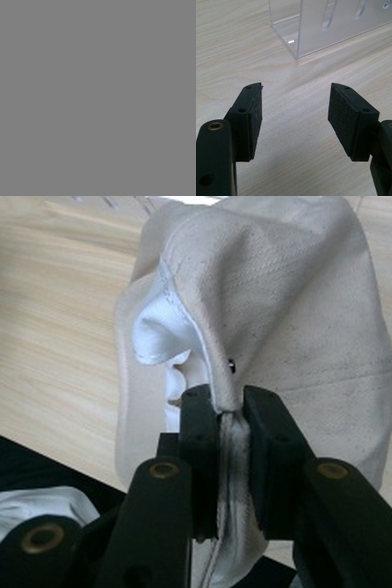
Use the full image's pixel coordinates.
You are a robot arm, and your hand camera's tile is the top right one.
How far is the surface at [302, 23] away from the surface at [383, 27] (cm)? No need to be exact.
12 cm
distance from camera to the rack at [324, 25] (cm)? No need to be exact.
17 cm
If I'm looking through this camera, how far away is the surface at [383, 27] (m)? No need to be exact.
0.22 m
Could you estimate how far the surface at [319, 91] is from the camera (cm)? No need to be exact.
17 cm
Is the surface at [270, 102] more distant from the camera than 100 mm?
yes
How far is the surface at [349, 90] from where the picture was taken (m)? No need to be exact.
0.10 m
